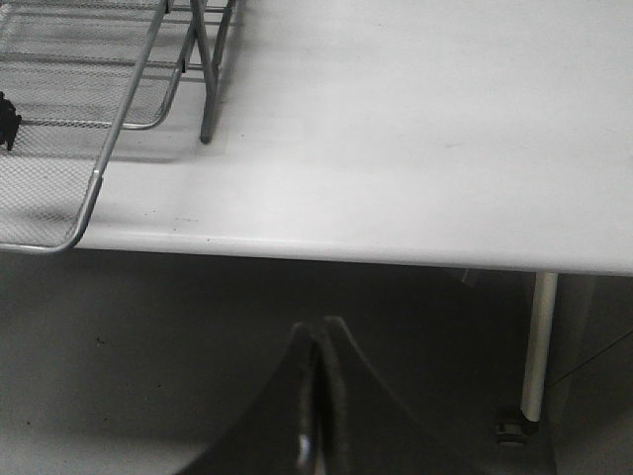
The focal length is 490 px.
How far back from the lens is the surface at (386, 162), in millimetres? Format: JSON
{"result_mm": 472}
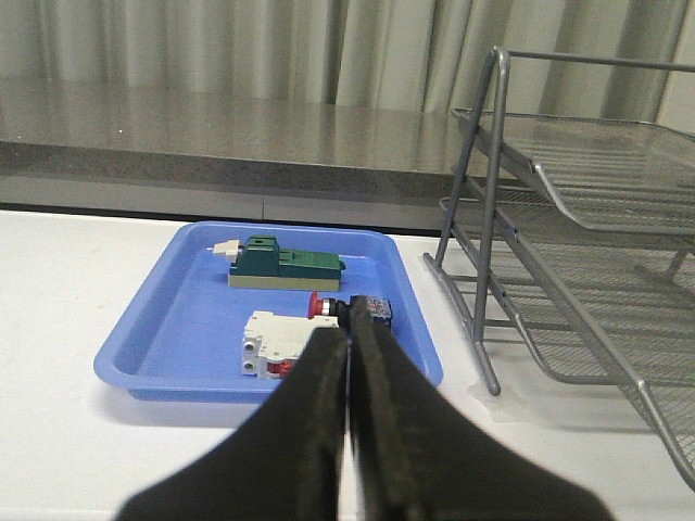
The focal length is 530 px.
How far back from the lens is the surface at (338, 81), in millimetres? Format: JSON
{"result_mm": 1282}
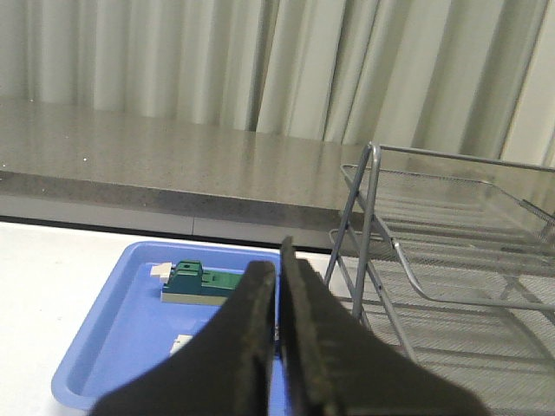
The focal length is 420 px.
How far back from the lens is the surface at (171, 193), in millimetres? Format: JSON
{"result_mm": 737}
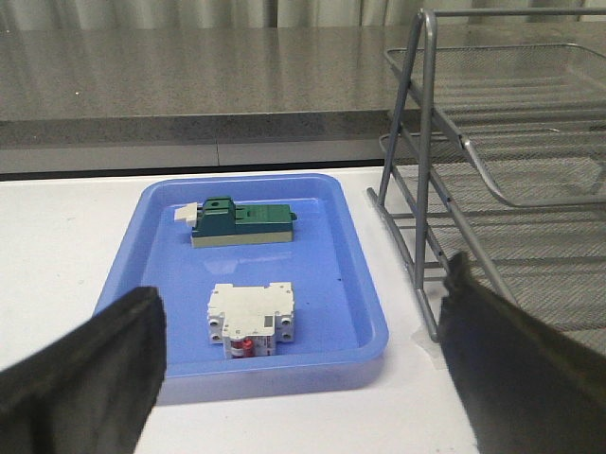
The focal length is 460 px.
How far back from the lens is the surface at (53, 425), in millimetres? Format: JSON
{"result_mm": 67}
